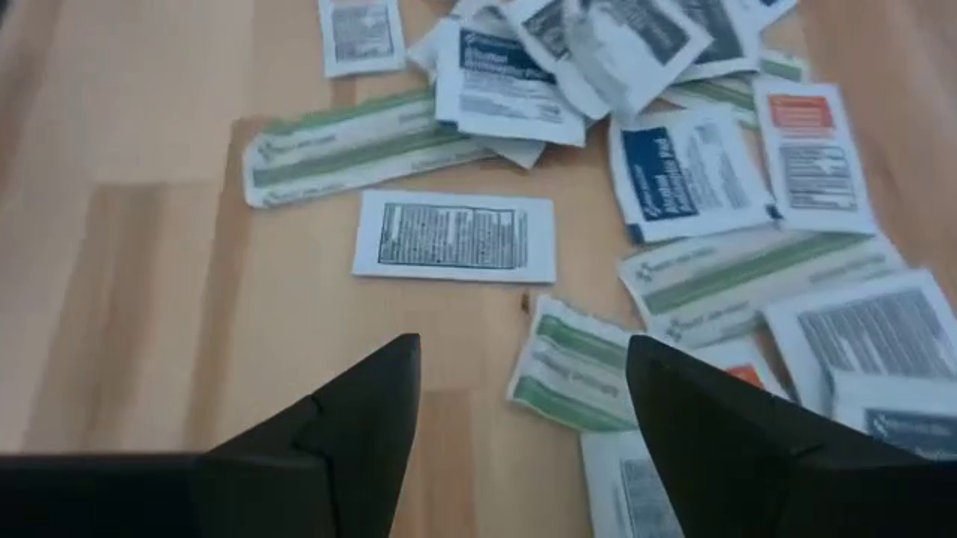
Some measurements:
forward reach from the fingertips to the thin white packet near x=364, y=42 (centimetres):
11
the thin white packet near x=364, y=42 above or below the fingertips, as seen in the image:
above
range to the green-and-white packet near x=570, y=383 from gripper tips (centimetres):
4
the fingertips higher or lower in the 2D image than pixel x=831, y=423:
higher
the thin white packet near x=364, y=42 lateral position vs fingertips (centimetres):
left by 6
